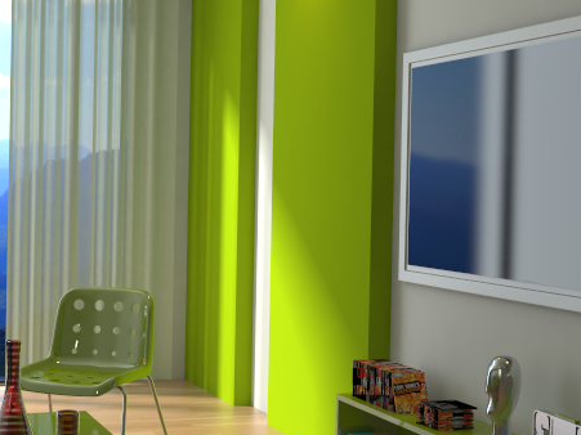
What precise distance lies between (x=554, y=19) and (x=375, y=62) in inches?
42.9

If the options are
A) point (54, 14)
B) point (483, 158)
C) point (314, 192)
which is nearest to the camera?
point (483, 158)

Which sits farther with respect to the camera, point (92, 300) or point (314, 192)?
point (314, 192)

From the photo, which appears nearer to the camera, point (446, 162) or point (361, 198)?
point (446, 162)

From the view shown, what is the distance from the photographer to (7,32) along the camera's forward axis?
493 inches

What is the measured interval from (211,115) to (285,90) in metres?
1.12

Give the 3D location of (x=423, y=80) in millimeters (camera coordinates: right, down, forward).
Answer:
(522, -544, 4583)

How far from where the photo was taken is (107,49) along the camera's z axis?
6.74 metres

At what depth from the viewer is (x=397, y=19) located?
15.9 feet

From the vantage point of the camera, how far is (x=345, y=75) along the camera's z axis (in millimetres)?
5061

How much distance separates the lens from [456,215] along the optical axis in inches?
171

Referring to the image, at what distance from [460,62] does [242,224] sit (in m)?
2.27

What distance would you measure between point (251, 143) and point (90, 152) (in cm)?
105

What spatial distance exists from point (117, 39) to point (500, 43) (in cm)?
327

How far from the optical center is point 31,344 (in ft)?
21.8

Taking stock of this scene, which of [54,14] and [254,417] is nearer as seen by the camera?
[254,417]

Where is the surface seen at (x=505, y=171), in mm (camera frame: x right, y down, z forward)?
(744, -160, 4054)

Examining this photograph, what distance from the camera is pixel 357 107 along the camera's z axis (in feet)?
16.3

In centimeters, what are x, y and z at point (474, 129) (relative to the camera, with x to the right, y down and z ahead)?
(67, -32, 424)

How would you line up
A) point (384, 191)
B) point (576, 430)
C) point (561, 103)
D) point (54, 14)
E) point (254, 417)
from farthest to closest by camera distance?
point (54, 14)
point (254, 417)
point (384, 191)
point (561, 103)
point (576, 430)

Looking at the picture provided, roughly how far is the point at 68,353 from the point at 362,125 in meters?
1.61

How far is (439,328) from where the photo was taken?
4.51m

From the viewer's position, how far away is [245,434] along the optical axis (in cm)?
562
